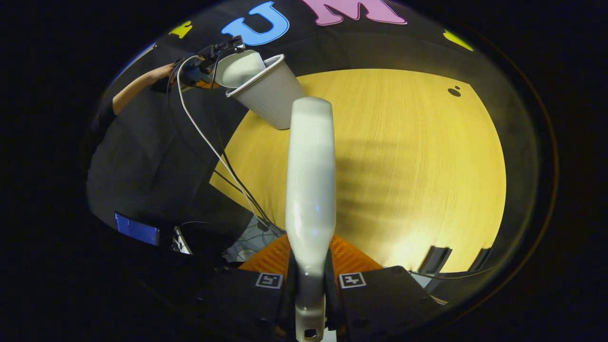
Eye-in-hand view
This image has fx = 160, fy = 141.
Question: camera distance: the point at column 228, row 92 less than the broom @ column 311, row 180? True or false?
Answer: False

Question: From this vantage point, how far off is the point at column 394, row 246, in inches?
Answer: 9.4in

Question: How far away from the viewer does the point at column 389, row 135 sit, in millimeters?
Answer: 320mm

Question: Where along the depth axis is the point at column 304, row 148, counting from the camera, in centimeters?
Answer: 9.8cm

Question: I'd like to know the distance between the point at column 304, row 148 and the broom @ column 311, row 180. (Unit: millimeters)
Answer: 24mm

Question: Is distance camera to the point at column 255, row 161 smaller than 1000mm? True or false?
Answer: True

